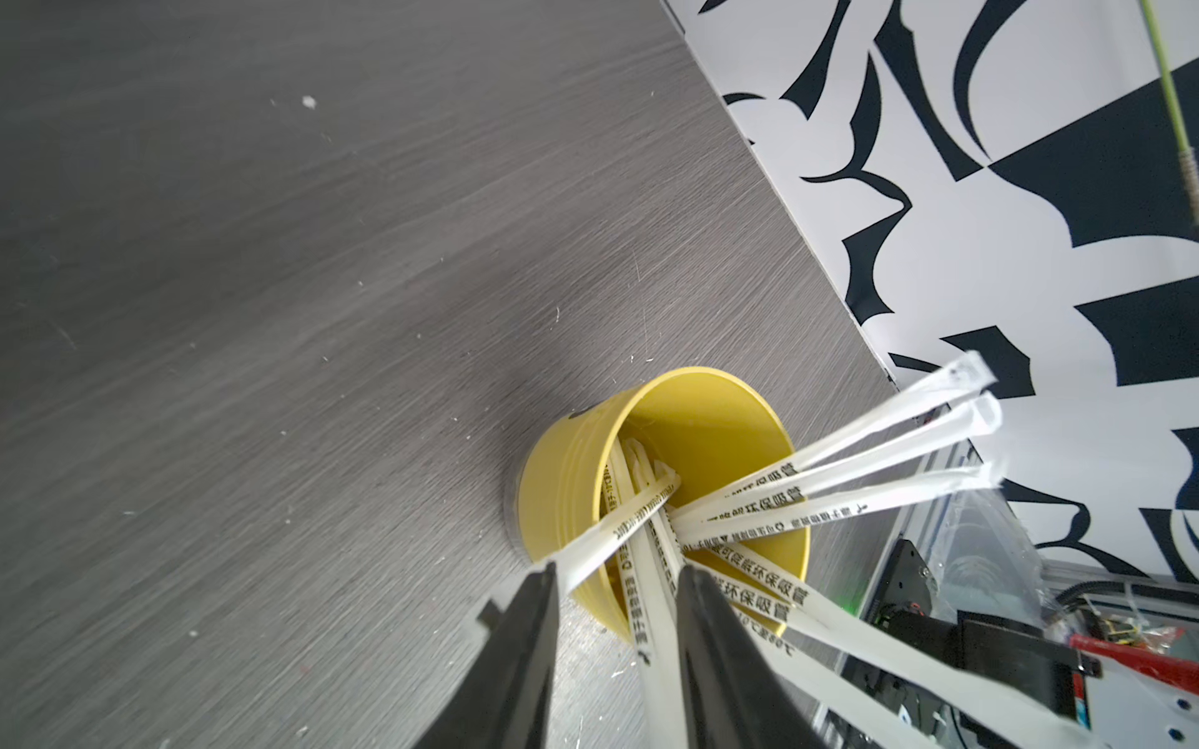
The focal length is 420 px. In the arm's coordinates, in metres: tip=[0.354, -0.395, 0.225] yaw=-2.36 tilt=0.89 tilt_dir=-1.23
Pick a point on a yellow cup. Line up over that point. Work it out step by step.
Yellow cup: pixel (734, 430)
Going straight down, the gripper lands at: (463, 535)
Gap right in the picture ≈ 0.115 m
Gap up in the picture ≈ 0.053 m
Picture right, in the arm's axes = (cos(yaw), sin(yaw)) = (cos(-2.36), sin(-2.36)) = (-0.710, -0.704)
Picture up, in the arm's axes = (-sin(yaw), cos(yaw)) = (0.704, -0.710)
Move = gap right * picture right + gap up * picture up = 0.115 * (-0.710, -0.704) + 0.053 * (0.704, -0.710) = (-0.044, -0.119) m
Goal = tip + move = (0.354, -0.395) + (-0.044, -0.119) = (0.310, -0.514) m
Length of the move = sqrt((-0.044)^2 + (-0.119)^2) = 0.127 m
Already lined up (within 0.02 m)? 0.127 >= 0.02, so no
